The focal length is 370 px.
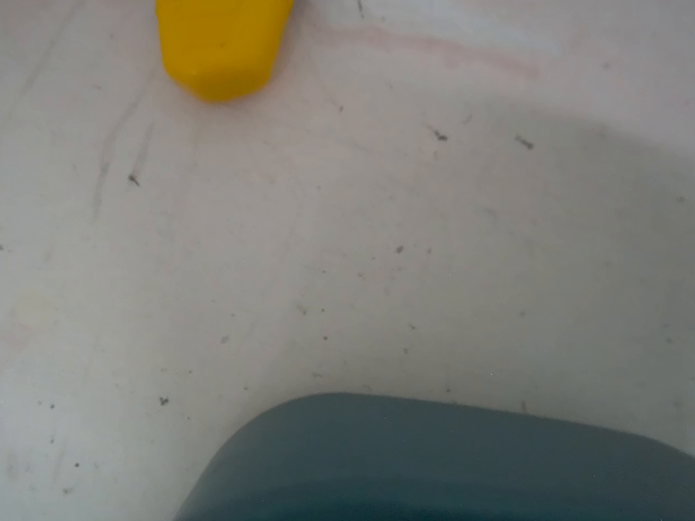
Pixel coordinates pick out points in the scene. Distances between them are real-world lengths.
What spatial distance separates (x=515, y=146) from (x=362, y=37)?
4.8 cm

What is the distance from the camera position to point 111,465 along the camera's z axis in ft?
0.312

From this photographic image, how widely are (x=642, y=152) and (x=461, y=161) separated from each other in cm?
4.7

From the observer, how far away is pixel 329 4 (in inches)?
3.94

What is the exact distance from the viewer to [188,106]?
96 millimetres

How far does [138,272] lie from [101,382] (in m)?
0.031

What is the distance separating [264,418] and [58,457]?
0.061 meters

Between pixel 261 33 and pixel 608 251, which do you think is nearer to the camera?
pixel 261 33

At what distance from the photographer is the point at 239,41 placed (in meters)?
0.084

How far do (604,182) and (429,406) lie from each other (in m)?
0.072

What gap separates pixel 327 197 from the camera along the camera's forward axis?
0.331 ft

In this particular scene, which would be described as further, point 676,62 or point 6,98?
point 676,62

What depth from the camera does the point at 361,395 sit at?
10.2 centimetres

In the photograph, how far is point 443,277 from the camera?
0.344ft

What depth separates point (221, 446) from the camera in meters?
0.099

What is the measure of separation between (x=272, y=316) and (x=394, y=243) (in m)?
0.038

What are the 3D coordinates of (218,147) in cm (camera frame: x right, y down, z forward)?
(-3.5, -2.8, 9.7)

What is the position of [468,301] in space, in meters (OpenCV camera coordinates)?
(0.032, 0.011, 0.106)

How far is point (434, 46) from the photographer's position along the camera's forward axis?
10.3 cm

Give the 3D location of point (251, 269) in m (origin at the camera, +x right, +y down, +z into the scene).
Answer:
(-0.027, 0.002, 0.099)
